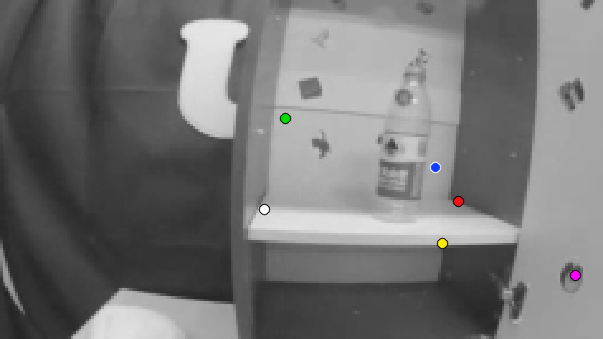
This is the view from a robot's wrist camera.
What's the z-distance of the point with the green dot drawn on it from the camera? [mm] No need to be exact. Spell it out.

Six hundred seventy-two millimetres.

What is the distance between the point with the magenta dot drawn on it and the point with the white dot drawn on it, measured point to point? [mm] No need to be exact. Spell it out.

Four hundred twelve millimetres.

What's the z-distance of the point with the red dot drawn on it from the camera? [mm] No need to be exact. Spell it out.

Six hundred forty-two millimetres.

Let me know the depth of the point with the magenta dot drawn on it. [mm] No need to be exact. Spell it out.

Two hundred eighty millimetres.

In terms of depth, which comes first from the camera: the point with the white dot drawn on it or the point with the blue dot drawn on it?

The point with the white dot drawn on it.

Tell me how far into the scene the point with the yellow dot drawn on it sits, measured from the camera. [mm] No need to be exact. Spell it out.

Four hundred one millimetres.

